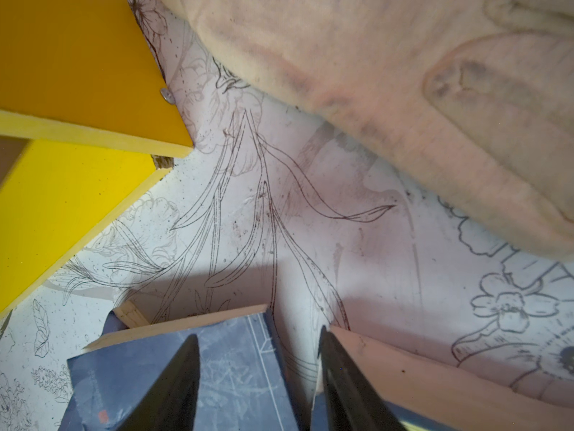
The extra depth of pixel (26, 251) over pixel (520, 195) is 0.11m.
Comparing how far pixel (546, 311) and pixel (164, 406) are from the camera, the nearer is pixel (164, 406).
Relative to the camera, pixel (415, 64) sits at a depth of 0.10m.
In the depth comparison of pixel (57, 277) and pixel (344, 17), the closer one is pixel (344, 17).
